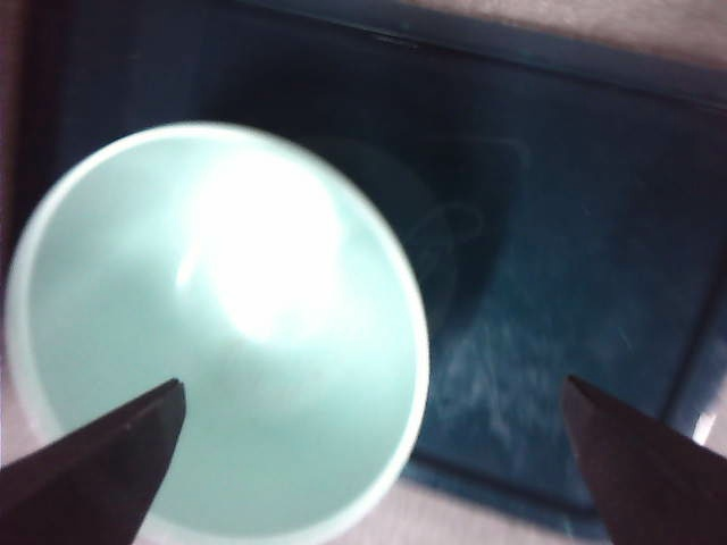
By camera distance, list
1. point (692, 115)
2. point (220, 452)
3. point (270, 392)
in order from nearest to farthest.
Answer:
point (692, 115) < point (220, 452) < point (270, 392)

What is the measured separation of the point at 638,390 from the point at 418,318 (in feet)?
0.320

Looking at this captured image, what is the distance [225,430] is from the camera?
0.186m

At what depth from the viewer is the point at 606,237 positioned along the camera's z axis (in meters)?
0.170

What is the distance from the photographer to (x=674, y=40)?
159 mm

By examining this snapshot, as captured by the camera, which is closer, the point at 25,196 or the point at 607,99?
the point at 607,99

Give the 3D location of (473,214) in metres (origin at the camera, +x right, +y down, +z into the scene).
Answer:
(0.035, -0.020, 0.177)

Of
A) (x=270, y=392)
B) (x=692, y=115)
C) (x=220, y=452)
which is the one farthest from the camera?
(x=270, y=392)

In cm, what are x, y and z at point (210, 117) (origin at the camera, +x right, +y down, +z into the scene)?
(-5.9, -5.6, 18.7)

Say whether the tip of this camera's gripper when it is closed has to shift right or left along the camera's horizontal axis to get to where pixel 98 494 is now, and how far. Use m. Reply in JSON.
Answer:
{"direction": "left", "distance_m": 0.049}

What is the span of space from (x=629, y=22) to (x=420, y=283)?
10.6 cm

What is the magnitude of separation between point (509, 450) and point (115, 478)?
0.139 metres

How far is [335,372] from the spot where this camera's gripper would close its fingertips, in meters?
0.072

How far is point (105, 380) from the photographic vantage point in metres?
0.168

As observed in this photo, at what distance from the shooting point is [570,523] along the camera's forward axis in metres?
0.190

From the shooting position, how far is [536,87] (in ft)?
0.542

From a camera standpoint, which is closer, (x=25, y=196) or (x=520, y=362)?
(x=520, y=362)

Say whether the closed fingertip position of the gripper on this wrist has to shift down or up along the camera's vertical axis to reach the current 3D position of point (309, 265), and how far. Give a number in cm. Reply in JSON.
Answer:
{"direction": "up", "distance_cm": 3.2}

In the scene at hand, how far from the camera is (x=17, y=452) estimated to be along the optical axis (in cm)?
23.9

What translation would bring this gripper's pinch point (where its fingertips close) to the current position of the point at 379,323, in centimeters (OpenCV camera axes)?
(0.2, -1.1, 6.2)

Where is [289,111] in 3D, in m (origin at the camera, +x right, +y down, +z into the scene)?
(-0.030, -0.056, 0.182)

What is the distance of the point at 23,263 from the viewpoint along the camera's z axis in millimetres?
148

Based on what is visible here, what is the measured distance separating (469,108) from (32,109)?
0.167 meters

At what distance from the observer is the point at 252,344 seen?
20.2cm

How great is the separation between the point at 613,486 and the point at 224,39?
0.582 feet

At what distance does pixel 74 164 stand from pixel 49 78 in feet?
0.108
